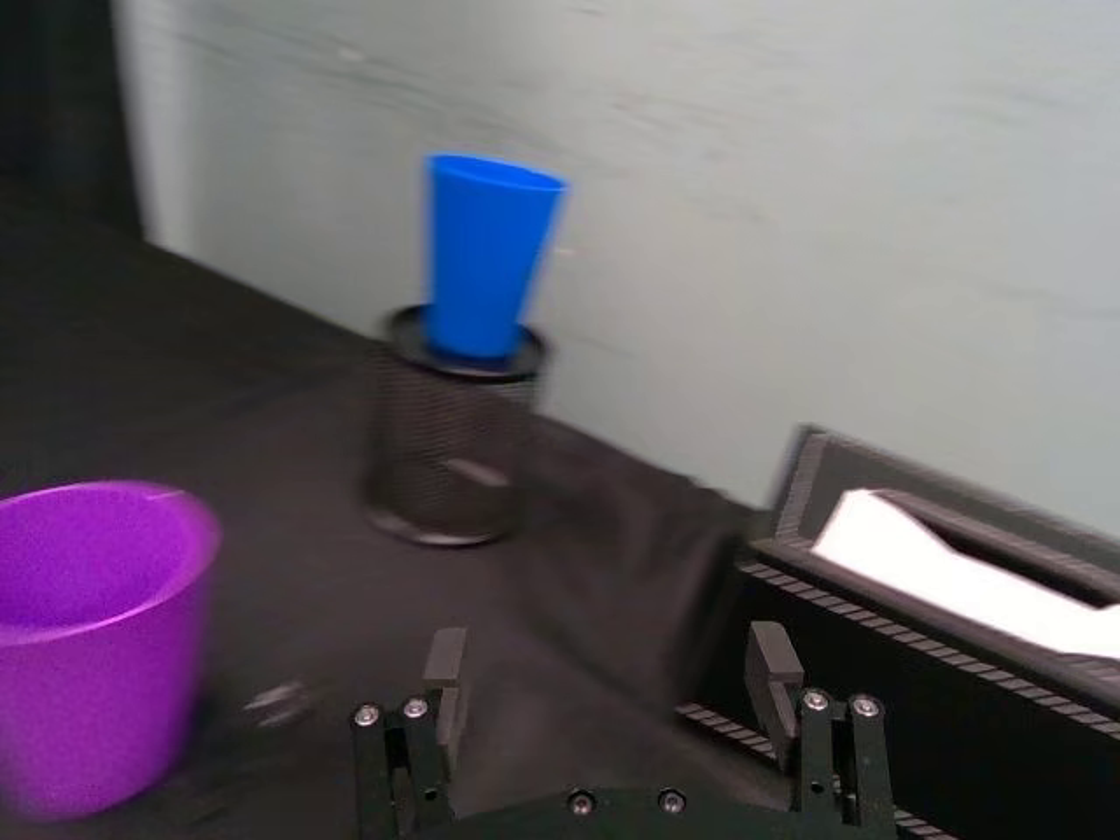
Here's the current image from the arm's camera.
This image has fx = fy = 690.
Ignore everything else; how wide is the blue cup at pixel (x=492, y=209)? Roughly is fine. Best guess: 48 millimeters.
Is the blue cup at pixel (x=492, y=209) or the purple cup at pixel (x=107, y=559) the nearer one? The nearer one is the purple cup.
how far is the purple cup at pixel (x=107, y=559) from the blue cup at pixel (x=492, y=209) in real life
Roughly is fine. They're about 185 millimeters apart.
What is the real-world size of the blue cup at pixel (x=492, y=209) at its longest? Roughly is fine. It's about 96 millimeters long.
